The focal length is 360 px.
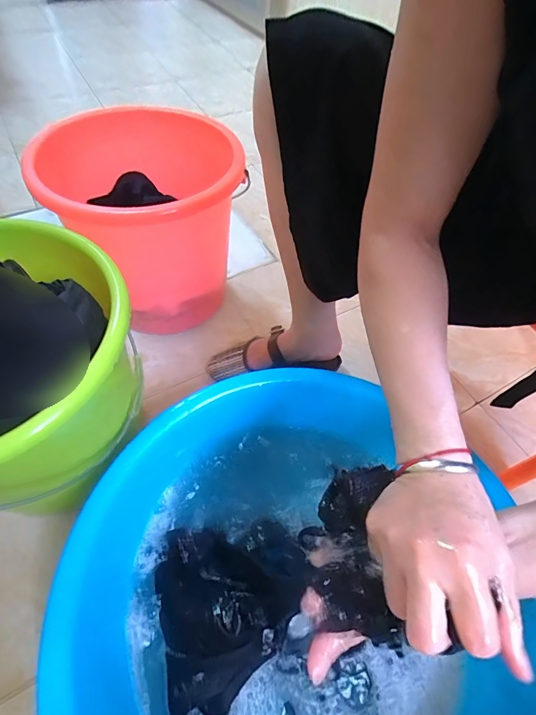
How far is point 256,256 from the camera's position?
2.883 feet

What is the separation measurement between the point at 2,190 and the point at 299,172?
0.900m

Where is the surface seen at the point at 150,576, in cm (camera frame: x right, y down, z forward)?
(-14.6, 27.3, 44.9)

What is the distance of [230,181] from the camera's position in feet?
1.695

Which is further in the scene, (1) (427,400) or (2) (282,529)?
(2) (282,529)

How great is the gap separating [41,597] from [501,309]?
2.304 feet

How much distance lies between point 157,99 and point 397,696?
1736 millimetres

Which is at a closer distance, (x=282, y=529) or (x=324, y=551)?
(x=324, y=551)

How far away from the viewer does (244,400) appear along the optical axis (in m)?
0.492

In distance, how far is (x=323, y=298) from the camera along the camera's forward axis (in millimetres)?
516

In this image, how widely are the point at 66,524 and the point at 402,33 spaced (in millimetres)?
642

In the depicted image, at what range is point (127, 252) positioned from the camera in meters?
0.504

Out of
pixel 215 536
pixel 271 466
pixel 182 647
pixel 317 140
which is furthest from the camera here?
pixel 271 466

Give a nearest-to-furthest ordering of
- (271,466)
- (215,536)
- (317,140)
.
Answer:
(317,140) < (215,536) < (271,466)

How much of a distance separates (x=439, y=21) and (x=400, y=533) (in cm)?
31.6

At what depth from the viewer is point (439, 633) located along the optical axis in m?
0.211

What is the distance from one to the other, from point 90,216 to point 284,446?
407 millimetres

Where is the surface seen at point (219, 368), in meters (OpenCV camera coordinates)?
(-0.089, 0.021, 0.663)

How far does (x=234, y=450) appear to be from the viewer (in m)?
0.524

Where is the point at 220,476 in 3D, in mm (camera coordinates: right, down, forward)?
(-67, 169, 513)

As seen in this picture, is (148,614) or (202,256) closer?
(148,614)

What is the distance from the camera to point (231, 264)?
2.710 feet

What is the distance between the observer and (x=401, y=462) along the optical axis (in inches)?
11.58
